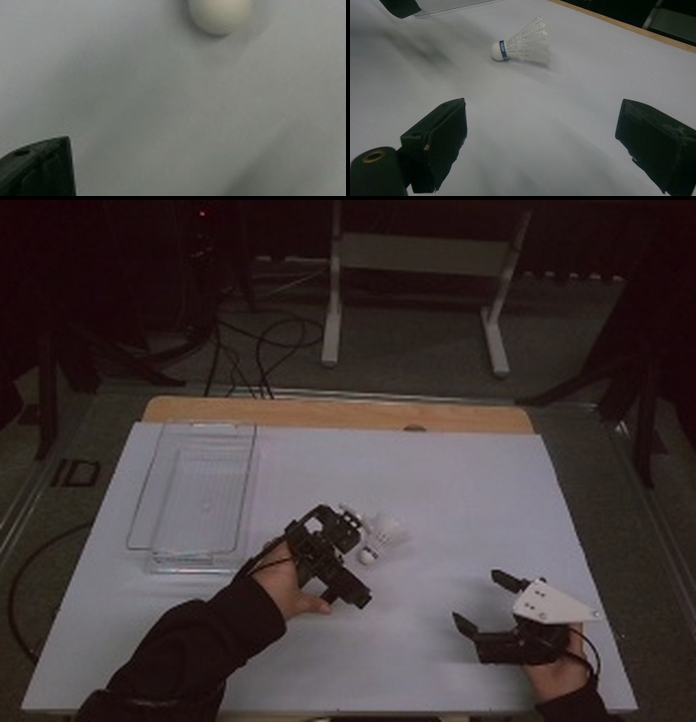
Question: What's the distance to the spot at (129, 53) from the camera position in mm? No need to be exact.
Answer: 178 millimeters

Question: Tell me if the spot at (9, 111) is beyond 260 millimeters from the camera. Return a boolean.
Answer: false

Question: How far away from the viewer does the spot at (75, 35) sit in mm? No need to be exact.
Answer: 182 millimeters

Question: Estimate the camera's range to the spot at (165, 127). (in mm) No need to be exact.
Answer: 170 millimeters

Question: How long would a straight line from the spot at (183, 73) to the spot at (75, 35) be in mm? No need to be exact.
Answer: 50 millimeters

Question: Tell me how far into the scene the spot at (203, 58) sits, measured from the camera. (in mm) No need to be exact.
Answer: 173 millimeters

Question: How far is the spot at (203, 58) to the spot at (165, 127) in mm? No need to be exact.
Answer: 34 millimeters

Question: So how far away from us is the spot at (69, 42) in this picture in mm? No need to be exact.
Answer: 181 millimeters

